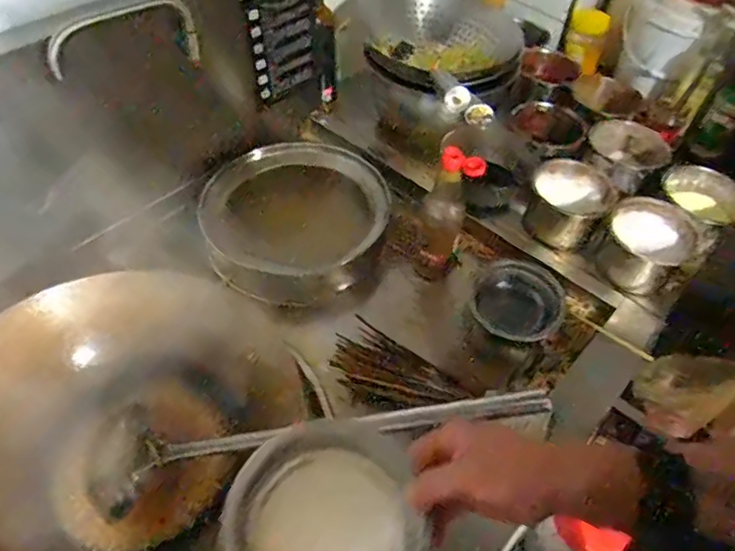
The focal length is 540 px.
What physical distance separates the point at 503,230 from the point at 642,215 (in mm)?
206

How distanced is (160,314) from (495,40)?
2.622ft

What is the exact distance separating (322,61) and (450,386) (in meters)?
0.67

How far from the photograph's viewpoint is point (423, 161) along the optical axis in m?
1.08

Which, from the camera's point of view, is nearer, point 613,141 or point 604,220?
point 604,220

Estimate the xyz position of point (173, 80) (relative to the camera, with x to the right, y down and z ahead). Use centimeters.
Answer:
(-28.5, -28.8, 79.7)

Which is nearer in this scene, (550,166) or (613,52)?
(550,166)

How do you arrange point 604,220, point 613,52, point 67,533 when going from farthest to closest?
point 613,52
point 604,220
point 67,533

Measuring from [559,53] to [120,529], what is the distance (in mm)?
1095

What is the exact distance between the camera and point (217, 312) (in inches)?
28.06

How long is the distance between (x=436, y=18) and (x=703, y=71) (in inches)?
18.85

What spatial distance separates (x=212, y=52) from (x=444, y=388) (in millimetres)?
619

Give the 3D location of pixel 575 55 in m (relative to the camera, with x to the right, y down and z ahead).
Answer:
(0.416, -0.439, 1.066)

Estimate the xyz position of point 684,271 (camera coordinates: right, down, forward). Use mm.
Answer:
(452, -6, 757)

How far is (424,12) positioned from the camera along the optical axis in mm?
1033

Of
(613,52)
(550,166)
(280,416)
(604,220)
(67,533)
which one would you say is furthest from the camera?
(613,52)

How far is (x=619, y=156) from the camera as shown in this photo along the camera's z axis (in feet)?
3.14

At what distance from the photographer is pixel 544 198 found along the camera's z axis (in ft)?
2.82

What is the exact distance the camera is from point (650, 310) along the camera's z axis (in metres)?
0.80

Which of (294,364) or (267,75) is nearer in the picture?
(294,364)

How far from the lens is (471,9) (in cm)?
100.3

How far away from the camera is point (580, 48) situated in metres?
1.05

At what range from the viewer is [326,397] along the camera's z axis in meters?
0.75
